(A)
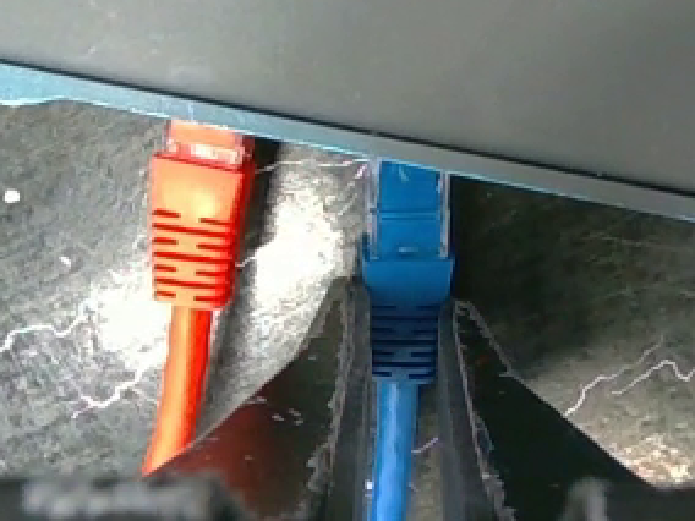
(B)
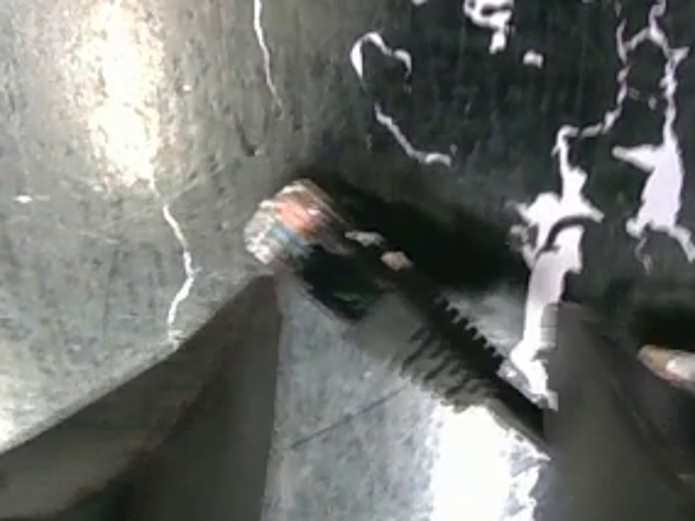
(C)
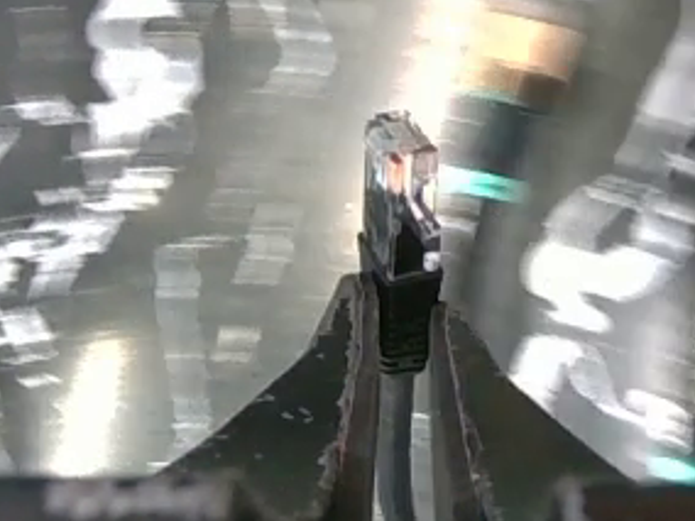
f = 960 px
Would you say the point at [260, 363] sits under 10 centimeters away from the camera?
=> no
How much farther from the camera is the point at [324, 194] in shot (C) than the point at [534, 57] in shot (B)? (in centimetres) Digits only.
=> 11.2
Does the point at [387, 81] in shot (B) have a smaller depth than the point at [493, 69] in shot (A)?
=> no
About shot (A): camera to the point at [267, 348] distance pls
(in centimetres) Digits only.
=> 16.3
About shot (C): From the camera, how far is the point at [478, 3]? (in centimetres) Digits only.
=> 20.7
